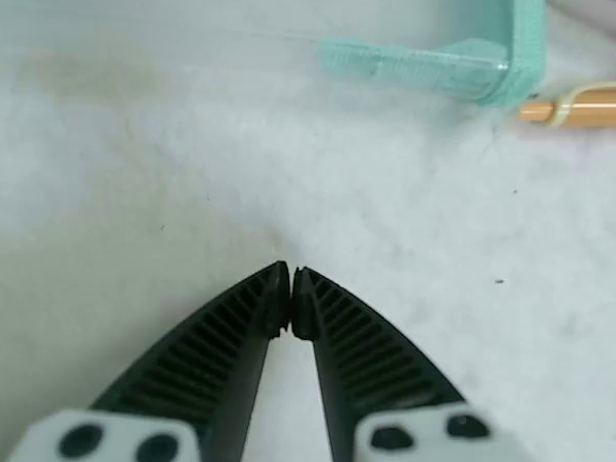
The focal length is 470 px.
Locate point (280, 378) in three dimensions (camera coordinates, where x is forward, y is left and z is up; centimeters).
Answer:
(18.0, 1.0, -5.6)

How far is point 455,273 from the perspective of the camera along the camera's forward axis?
18.8cm

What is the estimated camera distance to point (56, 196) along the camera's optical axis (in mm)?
176

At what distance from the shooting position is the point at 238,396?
9.9cm

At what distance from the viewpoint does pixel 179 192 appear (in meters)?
0.181

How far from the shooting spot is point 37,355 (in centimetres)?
17.2

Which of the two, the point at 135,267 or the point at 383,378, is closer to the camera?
the point at 383,378

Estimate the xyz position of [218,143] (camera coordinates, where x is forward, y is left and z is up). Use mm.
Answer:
(183, 35, 34)

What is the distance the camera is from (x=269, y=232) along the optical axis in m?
0.182

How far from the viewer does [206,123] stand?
183mm

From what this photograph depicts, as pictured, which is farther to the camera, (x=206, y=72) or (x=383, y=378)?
(x=206, y=72)

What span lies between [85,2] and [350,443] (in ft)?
0.610

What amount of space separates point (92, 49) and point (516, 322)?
19.9 cm

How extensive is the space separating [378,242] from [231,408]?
0.107 m

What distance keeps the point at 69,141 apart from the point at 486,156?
0.540 feet

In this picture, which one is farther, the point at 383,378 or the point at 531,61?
the point at 531,61

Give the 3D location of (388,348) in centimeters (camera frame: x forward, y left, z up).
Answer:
(10.1, -1.7, -2.5)

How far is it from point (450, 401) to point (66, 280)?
0.146 m

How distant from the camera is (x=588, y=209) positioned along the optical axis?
195mm

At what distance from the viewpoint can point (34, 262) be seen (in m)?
0.174

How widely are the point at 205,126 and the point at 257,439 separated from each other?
12.1 cm
